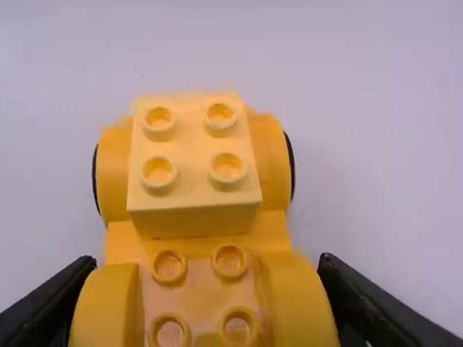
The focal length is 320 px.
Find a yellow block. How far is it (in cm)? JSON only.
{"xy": [193, 181], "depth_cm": 7.6}
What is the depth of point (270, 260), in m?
0.078
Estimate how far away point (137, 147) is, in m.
0.082
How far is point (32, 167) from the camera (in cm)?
12.7
